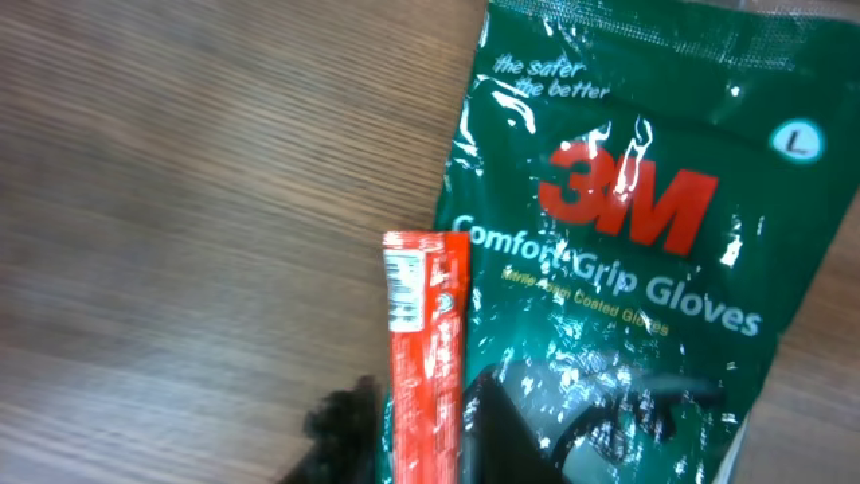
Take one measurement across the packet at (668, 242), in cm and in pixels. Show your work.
Actual size ≈ 12.8 cm
Endpoints: (472, 242), (828, 242)
Size in pixels = 828 - 472 = 356 px
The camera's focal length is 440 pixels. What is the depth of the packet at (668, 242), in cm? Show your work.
Depth = focal length × actual size / size in pixels = 440 × 12.8 / 356 = 15.8 cm
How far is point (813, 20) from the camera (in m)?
0.153
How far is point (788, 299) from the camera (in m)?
0.159
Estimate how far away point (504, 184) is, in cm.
16.9
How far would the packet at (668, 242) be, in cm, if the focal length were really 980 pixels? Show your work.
Depth = focal length × actual size / size in pixels = 980 × 12.8 / 356 = 35.2 cm
